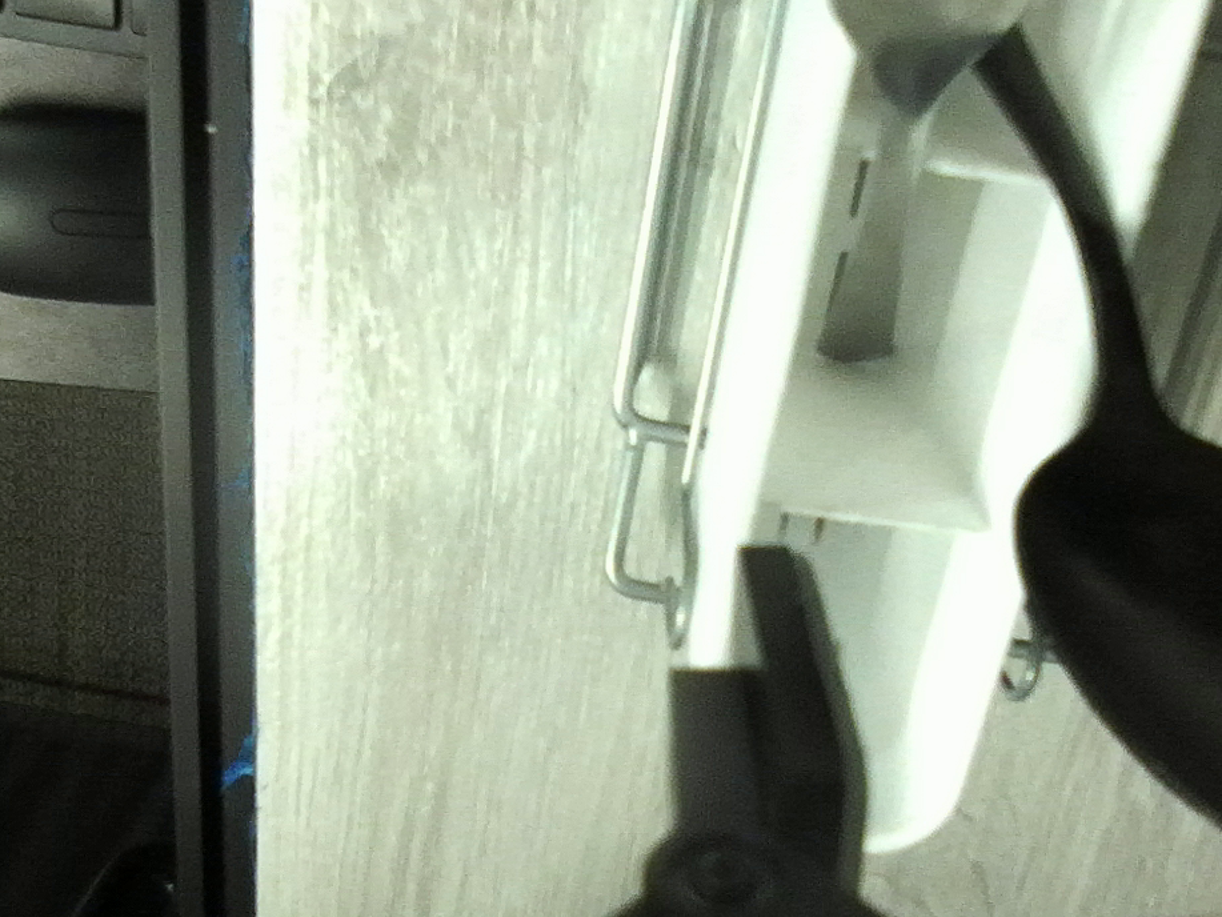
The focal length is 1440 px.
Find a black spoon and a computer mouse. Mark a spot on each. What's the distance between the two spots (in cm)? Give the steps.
Black spoon: pixel (1221, 640), depth ≈ 15.2 cm
Computer mouse: pixel (37, 204), depth ≈ 48.5 cm
Difference across the image ≈ 29.7 cm
Depth difference = 48.5 - 15.2 = 33.3 cm
Total distance = √(difference across the image² + depth difference²) = √(29.7² + 33.3²) = 44.6 cm
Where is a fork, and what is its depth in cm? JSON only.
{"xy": [928, 3], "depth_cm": 17.0}
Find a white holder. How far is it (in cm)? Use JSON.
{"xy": [878, 453], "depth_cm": 23.4}
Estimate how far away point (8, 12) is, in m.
0.472
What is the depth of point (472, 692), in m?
0.333
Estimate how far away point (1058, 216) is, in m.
0.197
